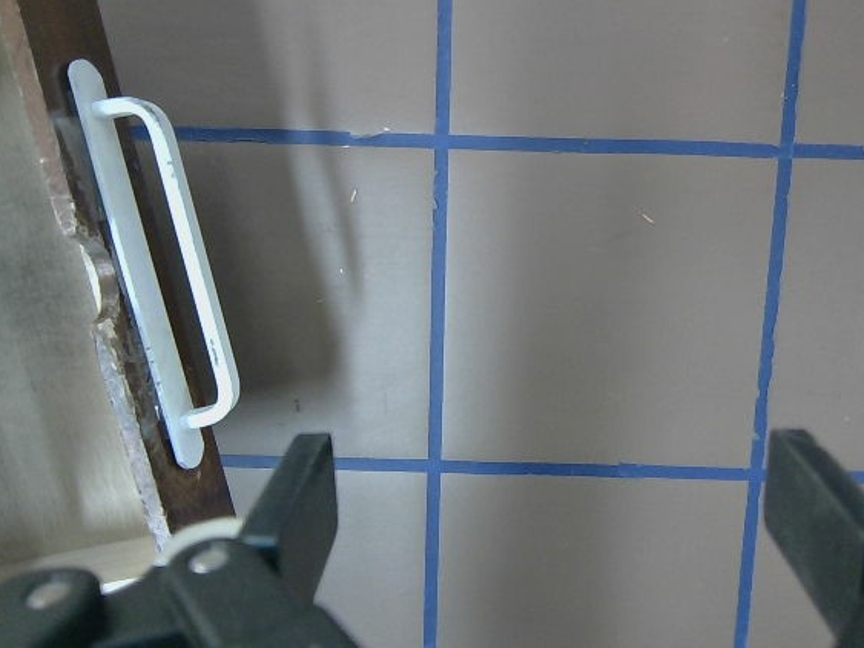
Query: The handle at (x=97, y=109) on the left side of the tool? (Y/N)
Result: Y.
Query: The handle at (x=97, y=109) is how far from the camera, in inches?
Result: 13.4 inches.
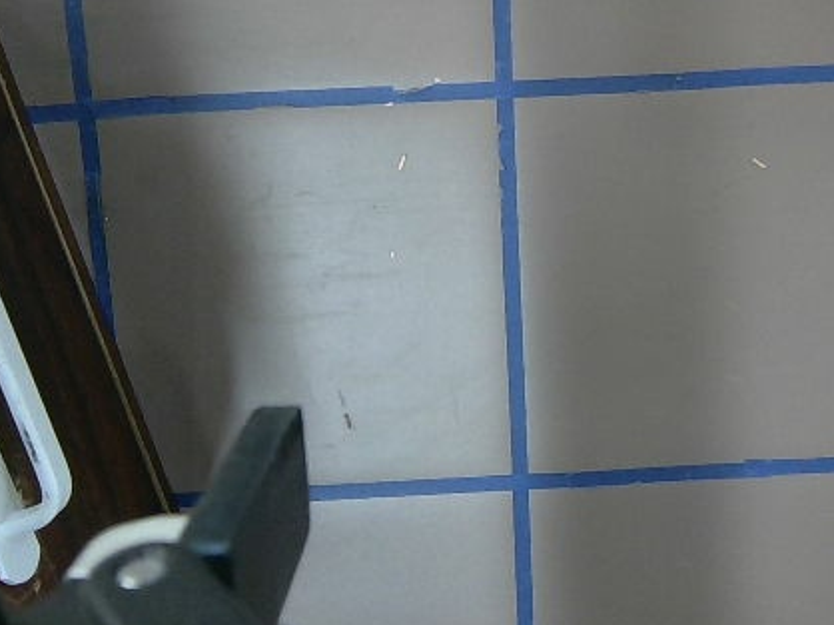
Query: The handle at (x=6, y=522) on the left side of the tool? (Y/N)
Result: Y.
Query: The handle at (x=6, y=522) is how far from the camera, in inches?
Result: 15.1 inches.
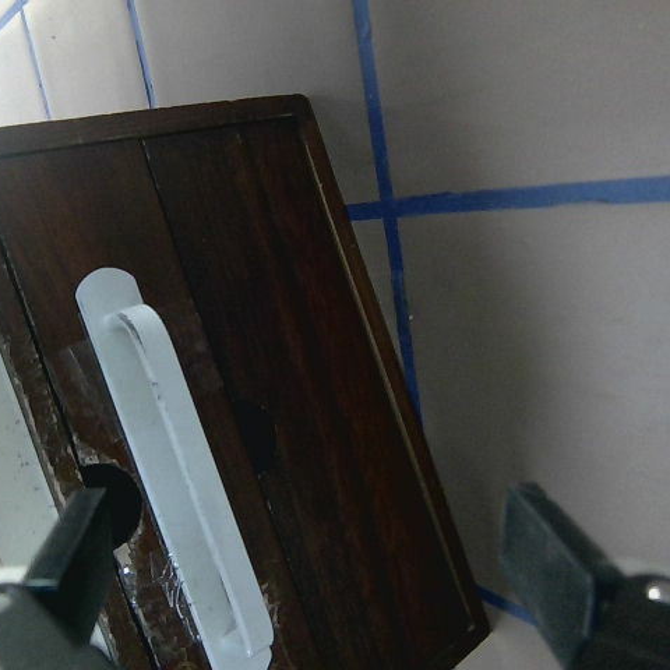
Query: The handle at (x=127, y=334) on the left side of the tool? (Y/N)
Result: Y.
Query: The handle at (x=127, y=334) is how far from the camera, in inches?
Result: 11.3 inches.
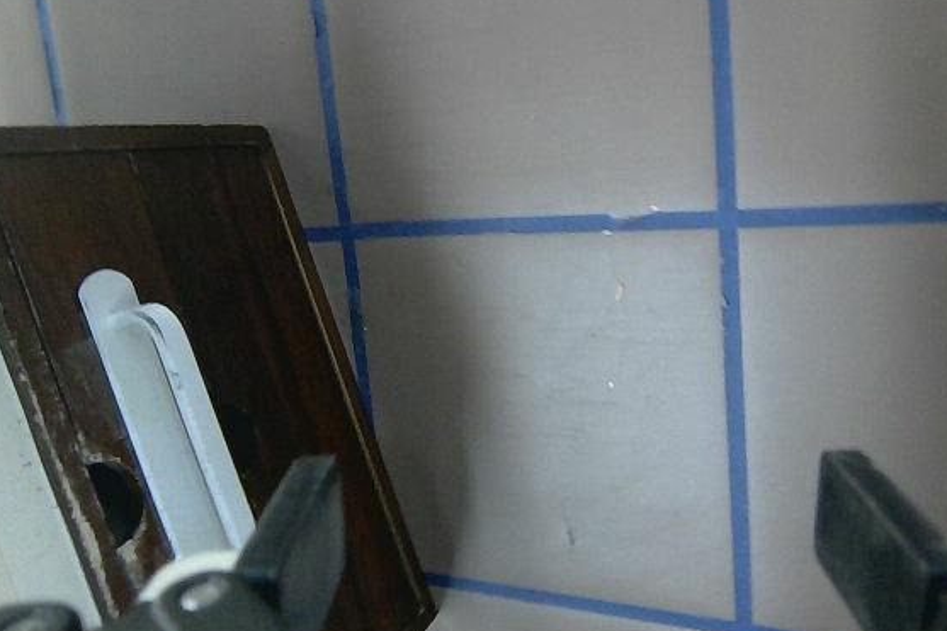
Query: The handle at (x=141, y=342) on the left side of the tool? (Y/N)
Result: Y.
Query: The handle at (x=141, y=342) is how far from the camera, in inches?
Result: 14.6 inches.
